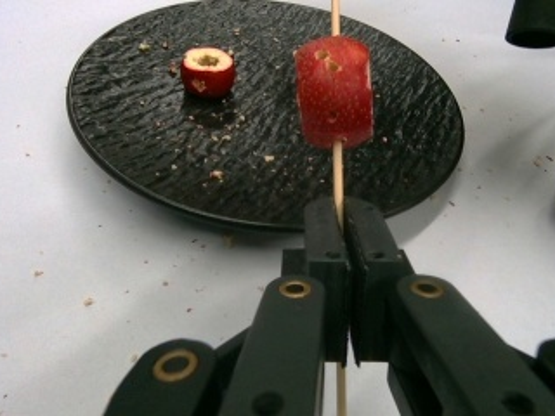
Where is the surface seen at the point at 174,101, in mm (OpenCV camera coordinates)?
(-55, -57, 206)

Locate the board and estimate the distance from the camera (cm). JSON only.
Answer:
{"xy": [266, 172], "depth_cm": 17.6}

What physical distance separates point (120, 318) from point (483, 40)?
36.2cm

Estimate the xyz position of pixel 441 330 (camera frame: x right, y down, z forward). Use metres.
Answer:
(0.026, 0.019, 0.057)

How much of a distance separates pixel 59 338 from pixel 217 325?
53 millimetres

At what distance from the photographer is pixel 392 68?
24.2 centimetres

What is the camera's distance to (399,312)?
6.5 centimetres

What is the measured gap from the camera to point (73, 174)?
0.18 metres

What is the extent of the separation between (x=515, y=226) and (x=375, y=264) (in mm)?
151

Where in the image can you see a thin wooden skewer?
(335, 174)

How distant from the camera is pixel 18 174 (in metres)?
0.18

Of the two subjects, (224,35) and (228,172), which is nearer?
(228,172)

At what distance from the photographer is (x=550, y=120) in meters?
0.25

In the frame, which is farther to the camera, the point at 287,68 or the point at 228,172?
the point at 287,68

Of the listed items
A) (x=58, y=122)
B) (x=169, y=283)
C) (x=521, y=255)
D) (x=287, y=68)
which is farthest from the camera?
(x=287, y=68)

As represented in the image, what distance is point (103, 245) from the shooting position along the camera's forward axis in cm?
15.7

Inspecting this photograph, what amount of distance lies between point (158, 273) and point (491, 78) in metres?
0.28

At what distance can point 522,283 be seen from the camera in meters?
0.16

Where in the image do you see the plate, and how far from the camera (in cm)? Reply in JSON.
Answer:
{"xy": [148, 130], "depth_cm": 18.3}

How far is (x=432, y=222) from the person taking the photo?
0.593 ft

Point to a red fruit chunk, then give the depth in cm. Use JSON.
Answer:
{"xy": [332, 91], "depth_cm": 8.3}
